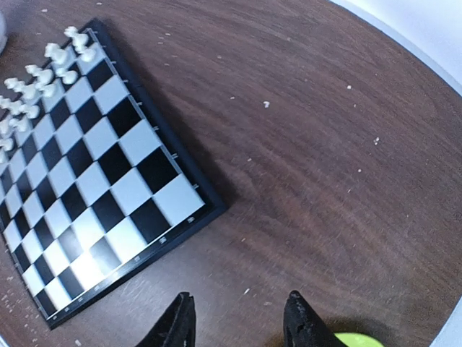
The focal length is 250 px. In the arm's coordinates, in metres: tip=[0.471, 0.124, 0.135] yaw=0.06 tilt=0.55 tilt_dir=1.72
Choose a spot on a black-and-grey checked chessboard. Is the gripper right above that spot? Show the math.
Black-and-grey checked chessboard: pixel (103, 191)
Where the gripper would land: (246, 252)
Offset right in the image: about -0.131 m
Offset up in the image: about 0.054 m
Image right, in the arm's axes = (cos(yaw), sin(yaw)) = (cos(0.06), sin(0.06)) = (0.998, 0.060)
Image up, in the arm's axes = (-sin(yaw), cos(yaw)) = (-0.060, 0.998)
Move = offset right * image right + offset up * image up = -0.131 * (0.998, 0.060) + 0.054 * (-0.060, 0.998) = (-0.134, 0.046) m
Target = tip + move = (0.471, 0.124) + (-0.134, 0.046) = (0.337, 0.170) m
Length of the move = sqrt((-0.134)^2 + 0.046^2) = 0.142 m
Lined up (within 0.02 m)? 0.142 >= 0.02, so no
